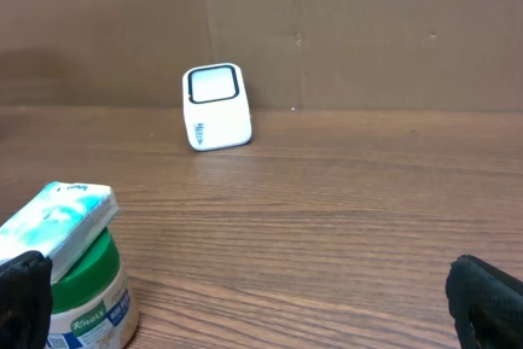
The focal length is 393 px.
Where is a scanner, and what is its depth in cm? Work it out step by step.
Position in the image: (217, 122)
Opposite edges: (182, 111), (248, 101)
Size in pixels = sqrt((248 - 182)^2 + (111 - 101)^2) = 67 px
Physical size: about 9.1 cm
Depth = focal length * physical size / size in pixels = 393 * 9.1 / 67 = 53.4 cm
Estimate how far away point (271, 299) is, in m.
0.311
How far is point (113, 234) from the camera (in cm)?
40.8
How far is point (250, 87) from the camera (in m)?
0.666
